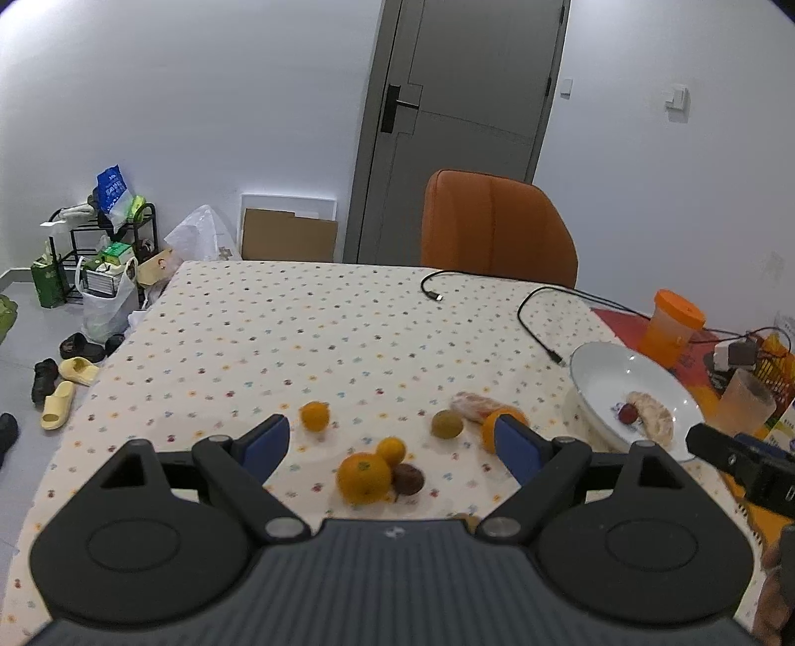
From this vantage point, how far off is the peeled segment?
33.2 cm.
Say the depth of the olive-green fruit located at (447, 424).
30.9 cm.
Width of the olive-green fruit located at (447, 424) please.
2.9 cm.
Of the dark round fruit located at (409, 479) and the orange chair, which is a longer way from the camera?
The orange chair.
